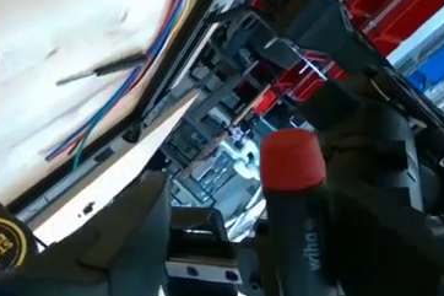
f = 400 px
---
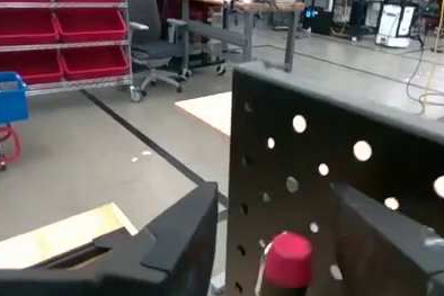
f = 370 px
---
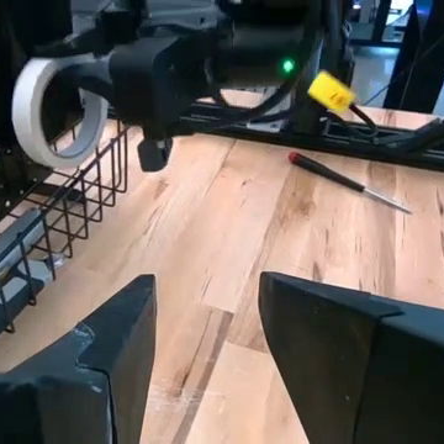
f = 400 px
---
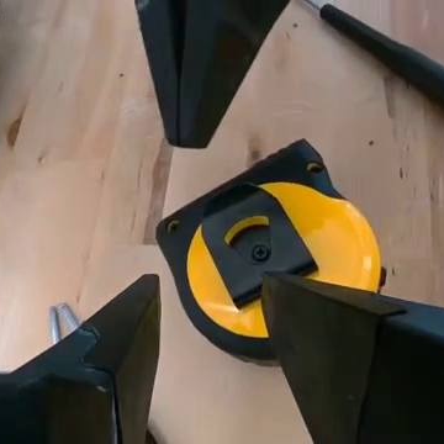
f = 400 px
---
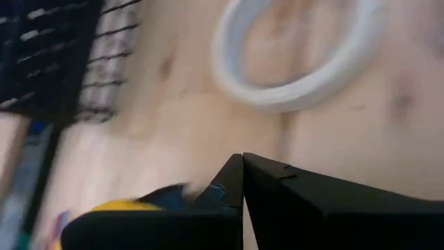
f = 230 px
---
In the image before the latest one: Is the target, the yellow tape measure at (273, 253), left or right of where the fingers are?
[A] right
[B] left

[A]

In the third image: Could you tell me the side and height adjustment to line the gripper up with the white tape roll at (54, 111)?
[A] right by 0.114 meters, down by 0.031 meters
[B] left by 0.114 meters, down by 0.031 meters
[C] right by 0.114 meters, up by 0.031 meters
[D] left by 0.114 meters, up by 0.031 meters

[D]

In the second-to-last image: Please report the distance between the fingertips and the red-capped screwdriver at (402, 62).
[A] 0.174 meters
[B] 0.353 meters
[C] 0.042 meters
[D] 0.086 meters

[A]

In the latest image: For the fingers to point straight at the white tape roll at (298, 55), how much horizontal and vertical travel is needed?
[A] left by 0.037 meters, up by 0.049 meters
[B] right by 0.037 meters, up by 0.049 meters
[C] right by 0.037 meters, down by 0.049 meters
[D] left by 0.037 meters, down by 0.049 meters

[B]

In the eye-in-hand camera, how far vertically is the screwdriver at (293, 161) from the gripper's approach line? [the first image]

up by 0.017 meters

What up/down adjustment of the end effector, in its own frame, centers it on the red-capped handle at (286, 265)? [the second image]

down by 0.018 meters

